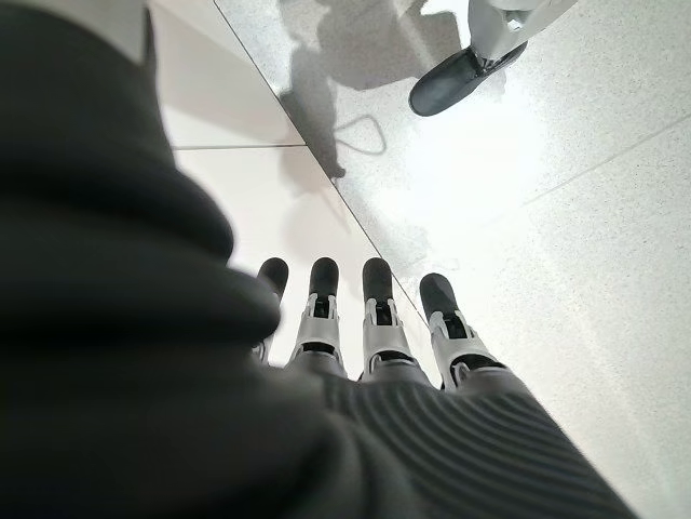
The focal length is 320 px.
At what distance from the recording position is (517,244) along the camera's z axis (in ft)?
1.979

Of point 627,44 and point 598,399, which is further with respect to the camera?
point 598,399

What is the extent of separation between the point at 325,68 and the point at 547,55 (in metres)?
0.355

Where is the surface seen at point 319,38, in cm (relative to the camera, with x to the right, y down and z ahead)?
(0.2, -40.0, 57.1)

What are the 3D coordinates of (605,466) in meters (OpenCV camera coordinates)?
(0.630, 0.447, 0.687)

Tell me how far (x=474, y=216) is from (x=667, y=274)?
0.348m

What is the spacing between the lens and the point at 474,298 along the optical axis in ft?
2.139

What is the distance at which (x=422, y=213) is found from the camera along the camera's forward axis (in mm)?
622

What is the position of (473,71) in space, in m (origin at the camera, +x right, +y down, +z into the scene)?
(0.231, -0.283, 0.475)

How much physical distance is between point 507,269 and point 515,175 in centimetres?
17.7

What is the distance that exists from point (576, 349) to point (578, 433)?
0.664 ft

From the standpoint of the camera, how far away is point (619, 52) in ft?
1.490

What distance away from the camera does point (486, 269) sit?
630 mm

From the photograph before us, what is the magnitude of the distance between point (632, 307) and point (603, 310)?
0.048 metres

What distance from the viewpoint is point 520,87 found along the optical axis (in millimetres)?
514

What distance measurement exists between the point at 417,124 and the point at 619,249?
42.2cm

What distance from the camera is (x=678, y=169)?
0.498 meters

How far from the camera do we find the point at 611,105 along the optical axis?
48.7 cm

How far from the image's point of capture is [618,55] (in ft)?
1.499

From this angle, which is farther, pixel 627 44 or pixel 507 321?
pixel 507 321
